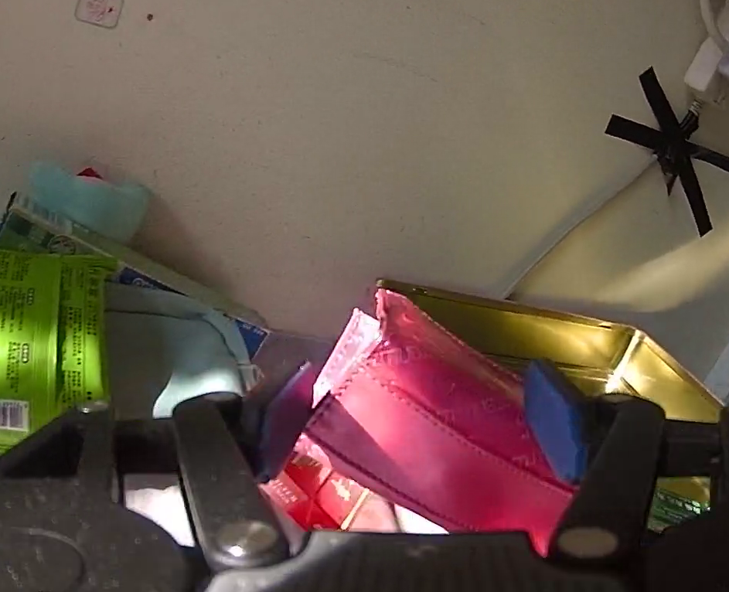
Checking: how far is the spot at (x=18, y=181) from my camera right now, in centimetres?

around 38.5 centimetres

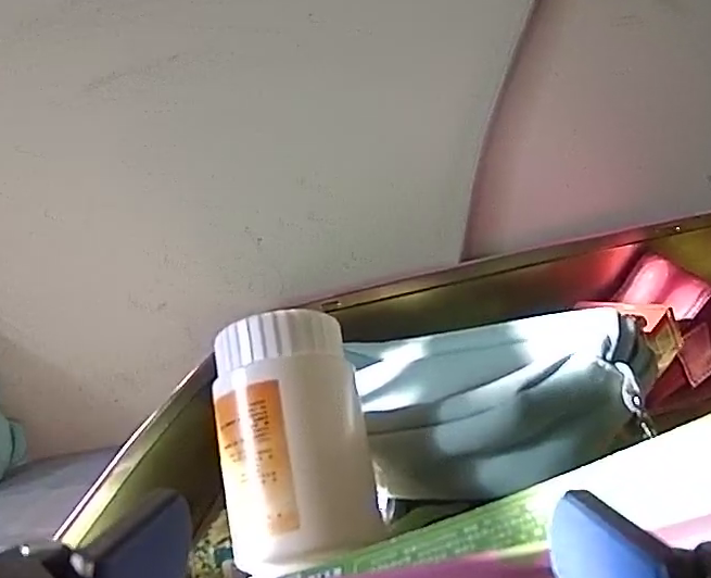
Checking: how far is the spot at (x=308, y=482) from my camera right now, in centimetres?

around 25.1 centimetres

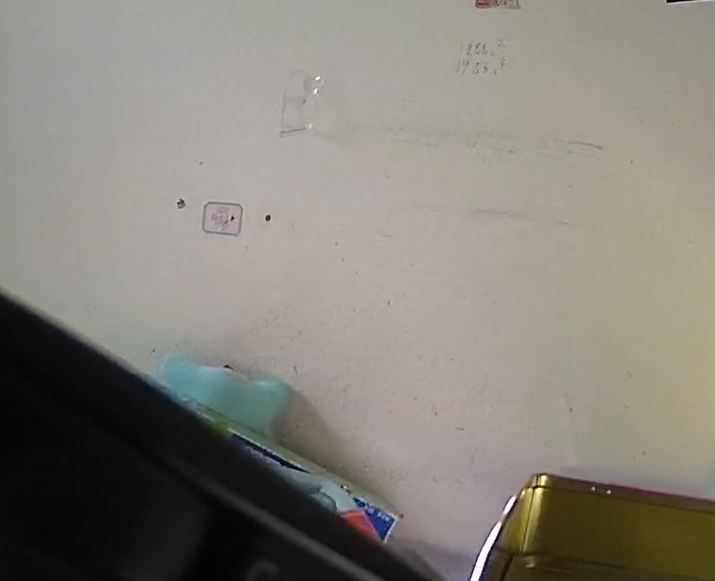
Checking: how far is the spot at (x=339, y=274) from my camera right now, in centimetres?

around 49.0 centimetres

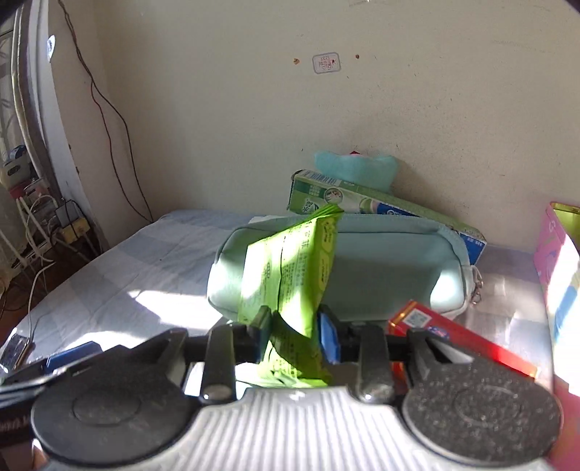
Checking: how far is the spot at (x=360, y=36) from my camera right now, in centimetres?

around 21.8 centimetres

